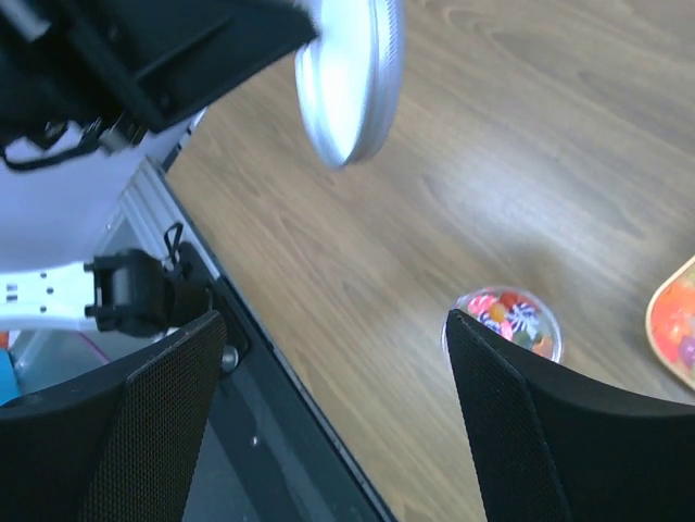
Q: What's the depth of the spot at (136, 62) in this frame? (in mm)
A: 175
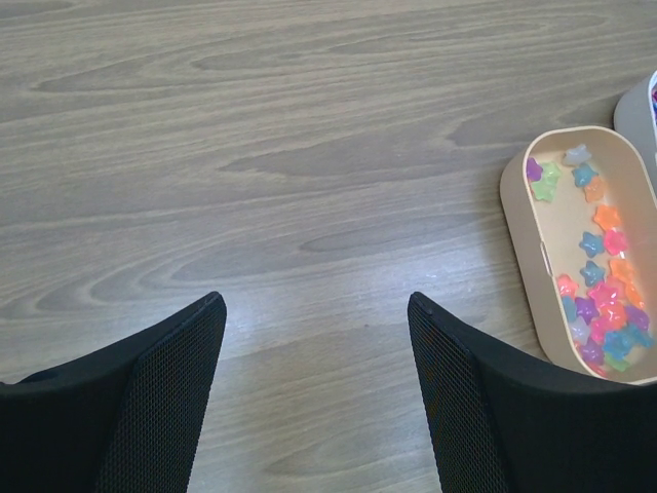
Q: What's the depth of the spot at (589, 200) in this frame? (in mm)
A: 333
